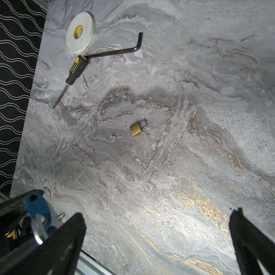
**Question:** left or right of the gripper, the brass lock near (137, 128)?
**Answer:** Left

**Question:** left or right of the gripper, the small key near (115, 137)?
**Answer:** Left

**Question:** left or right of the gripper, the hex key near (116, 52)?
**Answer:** Left

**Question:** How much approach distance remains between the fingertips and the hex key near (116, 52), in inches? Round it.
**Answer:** About 16 in

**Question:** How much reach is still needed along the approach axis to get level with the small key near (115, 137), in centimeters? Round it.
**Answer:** About 28 cm

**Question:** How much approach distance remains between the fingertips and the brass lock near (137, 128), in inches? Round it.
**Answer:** About 10 in

